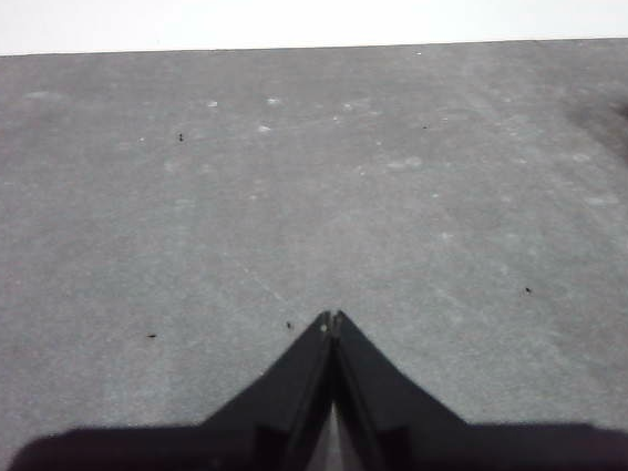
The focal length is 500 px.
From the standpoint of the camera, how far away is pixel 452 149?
17.89 inches

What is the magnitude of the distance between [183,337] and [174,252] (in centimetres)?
7.6

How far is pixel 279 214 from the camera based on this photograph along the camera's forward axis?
1.203ft

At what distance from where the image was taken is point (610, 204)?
0.380m

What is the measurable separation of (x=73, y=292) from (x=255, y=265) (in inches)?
4.15

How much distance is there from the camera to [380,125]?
494 mm

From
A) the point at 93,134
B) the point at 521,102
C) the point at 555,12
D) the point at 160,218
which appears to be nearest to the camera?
the point at 160,218

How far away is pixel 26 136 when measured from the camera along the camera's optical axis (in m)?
0.468

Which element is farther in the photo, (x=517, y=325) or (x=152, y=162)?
(x=152, y=162)

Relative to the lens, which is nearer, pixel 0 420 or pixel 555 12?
pixel 0 420

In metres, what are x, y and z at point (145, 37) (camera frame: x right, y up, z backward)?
(-0.222, 0.262, -0.671)

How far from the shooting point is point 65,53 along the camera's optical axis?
66.5 cm

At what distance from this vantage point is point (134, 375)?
253mm

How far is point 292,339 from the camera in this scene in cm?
27.0

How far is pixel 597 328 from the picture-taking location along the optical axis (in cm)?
27.7

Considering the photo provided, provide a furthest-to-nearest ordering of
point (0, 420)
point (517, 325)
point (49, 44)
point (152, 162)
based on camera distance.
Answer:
point (49, 44) > point (152, 162) > point (517, 325) > point (0, 420)

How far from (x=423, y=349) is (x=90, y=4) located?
0.615 m

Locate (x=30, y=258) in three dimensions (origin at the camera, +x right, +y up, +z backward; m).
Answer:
(-0.179, -0.015, -0.326)

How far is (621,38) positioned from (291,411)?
881 mm

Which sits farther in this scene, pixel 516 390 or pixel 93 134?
pixel 93 134

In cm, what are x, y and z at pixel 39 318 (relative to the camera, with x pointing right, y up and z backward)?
(-15.1, -4.6, -28.4)

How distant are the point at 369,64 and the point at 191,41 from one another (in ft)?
0.797

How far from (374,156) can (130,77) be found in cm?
33.2
